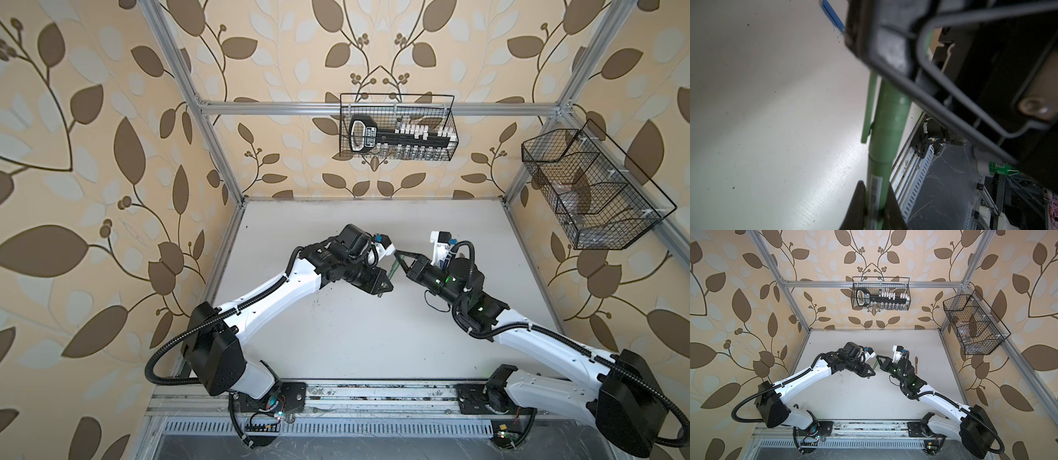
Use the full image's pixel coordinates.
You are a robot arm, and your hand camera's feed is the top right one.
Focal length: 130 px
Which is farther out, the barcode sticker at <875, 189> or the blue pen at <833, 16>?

The blue pen

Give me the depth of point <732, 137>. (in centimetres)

19.4 centimetres

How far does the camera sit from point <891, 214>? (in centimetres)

6.3 centimetres

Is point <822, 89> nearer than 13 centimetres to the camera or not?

No

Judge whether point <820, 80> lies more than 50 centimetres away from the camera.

No

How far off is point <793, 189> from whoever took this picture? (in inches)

9.0 inches

